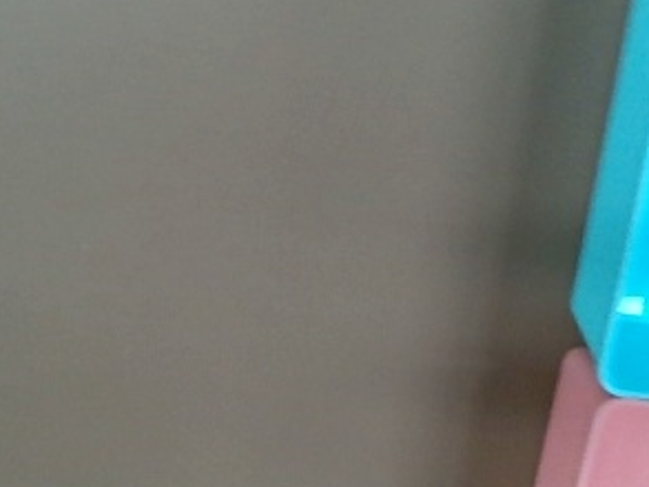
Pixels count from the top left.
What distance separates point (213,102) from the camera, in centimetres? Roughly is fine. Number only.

53

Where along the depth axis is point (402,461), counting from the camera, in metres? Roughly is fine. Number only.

0.59

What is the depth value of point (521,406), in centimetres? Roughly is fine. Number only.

58

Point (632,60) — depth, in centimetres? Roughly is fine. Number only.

50

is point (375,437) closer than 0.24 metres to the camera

no

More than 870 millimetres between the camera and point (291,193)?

no

